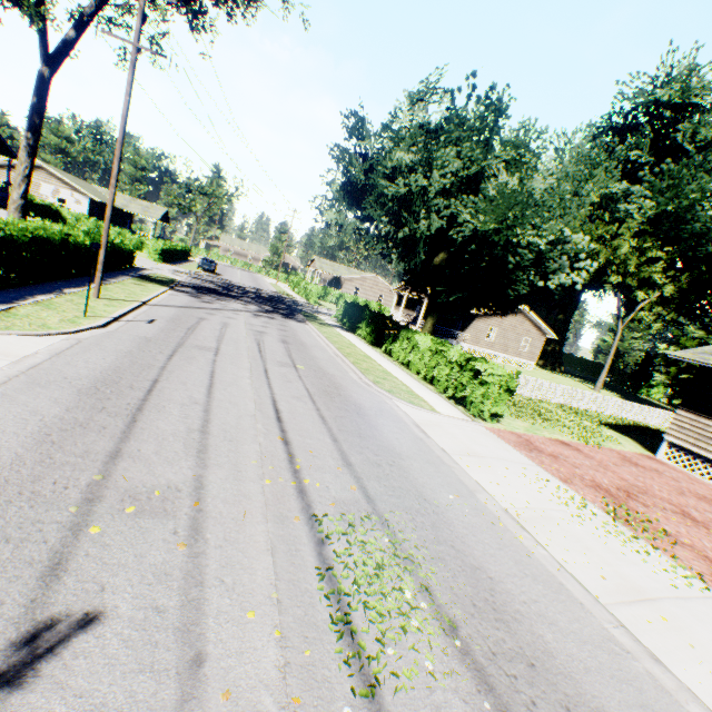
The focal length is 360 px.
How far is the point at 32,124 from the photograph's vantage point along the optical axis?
1555cm

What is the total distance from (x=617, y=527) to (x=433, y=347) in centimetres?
1001

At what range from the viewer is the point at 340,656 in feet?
11.0

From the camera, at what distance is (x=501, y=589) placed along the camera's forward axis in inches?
191

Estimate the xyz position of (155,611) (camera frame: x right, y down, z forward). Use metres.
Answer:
(-1.84, 2.34, 3.26)

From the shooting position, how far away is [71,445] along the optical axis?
16.9ft

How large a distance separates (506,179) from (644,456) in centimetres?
1433

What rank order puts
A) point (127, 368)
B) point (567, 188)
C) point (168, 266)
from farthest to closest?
point (567, 188) > point (168, 266) > point (127, 368)

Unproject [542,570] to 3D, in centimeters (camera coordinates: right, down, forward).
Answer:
(290, 333, 553)

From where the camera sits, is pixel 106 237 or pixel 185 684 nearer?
pixel 185 684

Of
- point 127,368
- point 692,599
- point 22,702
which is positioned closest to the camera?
point 22,702

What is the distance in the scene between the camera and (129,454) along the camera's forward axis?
5.34m

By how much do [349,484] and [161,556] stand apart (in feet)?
10.5

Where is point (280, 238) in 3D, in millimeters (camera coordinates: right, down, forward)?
(-16269, -25427, 77125)

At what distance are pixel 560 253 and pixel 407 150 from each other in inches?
359

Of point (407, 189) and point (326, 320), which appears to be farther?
point (326, 320)

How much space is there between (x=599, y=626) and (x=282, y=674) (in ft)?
14.0

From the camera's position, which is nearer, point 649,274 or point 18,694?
point 18,694

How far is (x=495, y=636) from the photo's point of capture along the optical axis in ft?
13.4

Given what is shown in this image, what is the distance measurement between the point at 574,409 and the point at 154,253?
38.6 meters

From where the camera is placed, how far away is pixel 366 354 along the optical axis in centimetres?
1933

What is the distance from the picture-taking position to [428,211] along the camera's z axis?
1537 cm

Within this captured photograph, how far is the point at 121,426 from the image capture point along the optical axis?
19.6 ft
